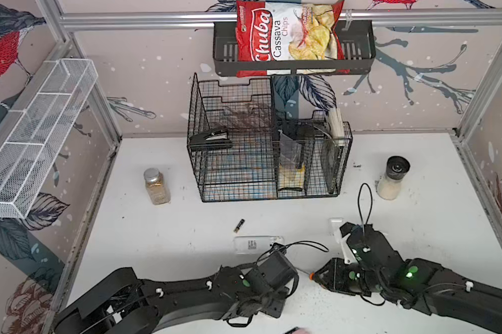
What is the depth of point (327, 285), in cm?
76.2
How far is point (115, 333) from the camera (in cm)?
43.7
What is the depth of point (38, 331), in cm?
87.2
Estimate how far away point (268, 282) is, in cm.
67.7
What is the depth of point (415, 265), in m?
0.636
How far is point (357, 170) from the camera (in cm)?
113.7
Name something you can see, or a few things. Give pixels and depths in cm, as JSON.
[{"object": "black lid shaker jar", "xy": [390, 186], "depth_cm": 103.7}, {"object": "brown spice jar", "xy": [155, 182], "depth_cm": 99.2}, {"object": "black stapler in basket", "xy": [209, 140], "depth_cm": 91.1}, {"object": "black wire basket", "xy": [233, 143], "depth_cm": 89.5}]
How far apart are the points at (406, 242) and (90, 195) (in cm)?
94.8
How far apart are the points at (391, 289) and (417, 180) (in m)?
0.564
